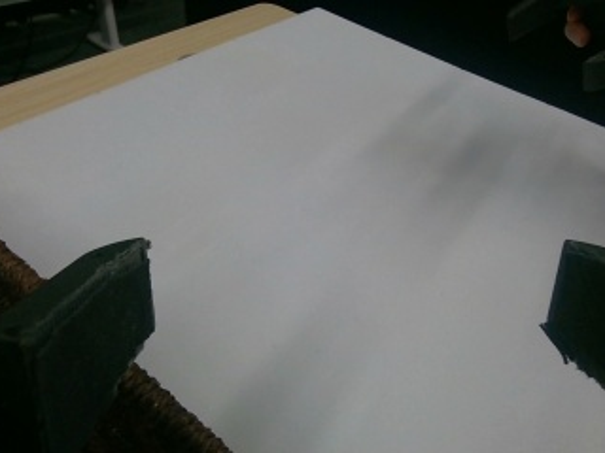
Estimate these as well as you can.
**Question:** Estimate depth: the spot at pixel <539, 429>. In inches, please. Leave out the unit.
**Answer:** 10

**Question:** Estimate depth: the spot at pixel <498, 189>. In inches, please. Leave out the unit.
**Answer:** 16

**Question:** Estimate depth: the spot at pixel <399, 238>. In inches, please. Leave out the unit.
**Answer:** 13

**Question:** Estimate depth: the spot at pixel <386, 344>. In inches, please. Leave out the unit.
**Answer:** 11

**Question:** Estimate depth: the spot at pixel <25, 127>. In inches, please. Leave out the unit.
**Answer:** 14

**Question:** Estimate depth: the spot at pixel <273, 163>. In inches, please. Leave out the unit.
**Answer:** 15

